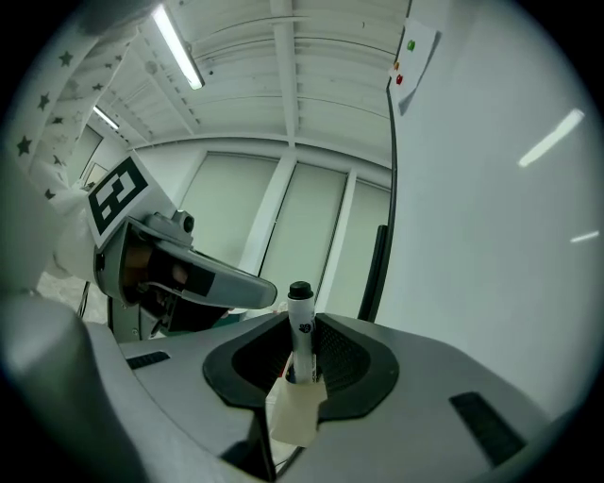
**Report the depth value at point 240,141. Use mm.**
1928 millimeters

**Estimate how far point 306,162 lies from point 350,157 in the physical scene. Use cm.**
65.7 centimeters

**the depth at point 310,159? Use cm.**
190.7 centimeters

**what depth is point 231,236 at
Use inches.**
73.1 inches

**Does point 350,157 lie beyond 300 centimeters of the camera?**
No

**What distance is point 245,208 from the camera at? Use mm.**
1912 millimeters

